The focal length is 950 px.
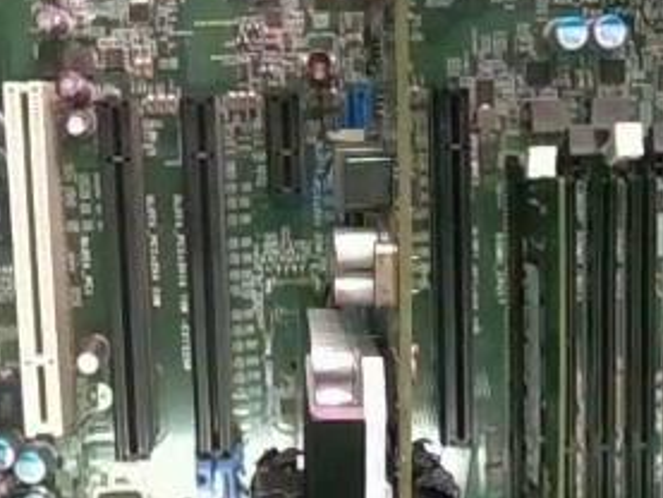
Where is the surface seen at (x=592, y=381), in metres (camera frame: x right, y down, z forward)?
(0.067, 0.034, 0.246)

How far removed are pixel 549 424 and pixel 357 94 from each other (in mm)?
98

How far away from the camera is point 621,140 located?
22.1 centimetres

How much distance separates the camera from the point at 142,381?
0.786ft

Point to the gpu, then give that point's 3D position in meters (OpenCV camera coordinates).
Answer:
(345, 458), at (0.002, 0.030, 0.135)

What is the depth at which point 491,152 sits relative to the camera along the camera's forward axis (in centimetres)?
23.9

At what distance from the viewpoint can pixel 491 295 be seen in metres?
0.24

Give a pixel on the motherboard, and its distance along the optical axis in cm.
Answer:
(238, 27), 23.1 cm

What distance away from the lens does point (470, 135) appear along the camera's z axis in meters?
0.23

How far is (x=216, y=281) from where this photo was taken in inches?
9.33

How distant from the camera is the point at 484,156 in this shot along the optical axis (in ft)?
0.78

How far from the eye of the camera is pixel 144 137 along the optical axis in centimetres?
23.4

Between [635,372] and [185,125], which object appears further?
[635,372]

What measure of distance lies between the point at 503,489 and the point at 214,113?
0.12 m

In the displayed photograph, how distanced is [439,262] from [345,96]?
4.8 cm

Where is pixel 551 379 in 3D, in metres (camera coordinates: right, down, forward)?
(0.056, 0.033, 0.243)

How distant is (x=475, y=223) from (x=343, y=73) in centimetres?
5.0
